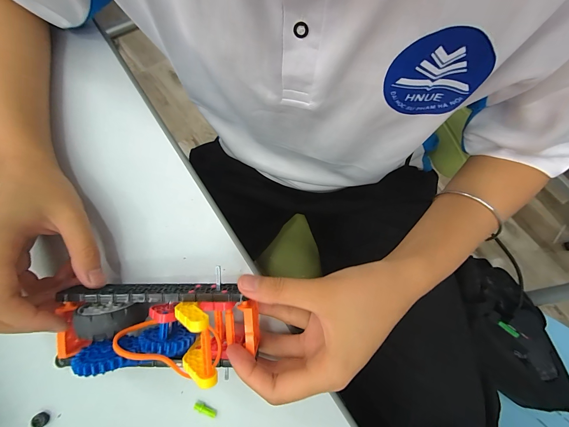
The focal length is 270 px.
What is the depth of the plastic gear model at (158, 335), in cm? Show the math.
Opposite edges: (57, 349), (258, 320)
Real size ≈ 14.6 cm
Size in pixels = √((258 − 57)² + (349 − 320)²) = 203 px
Depth = focal length × real size / size in pixels = 270 × 14.6 / 203 = 19.4 cm
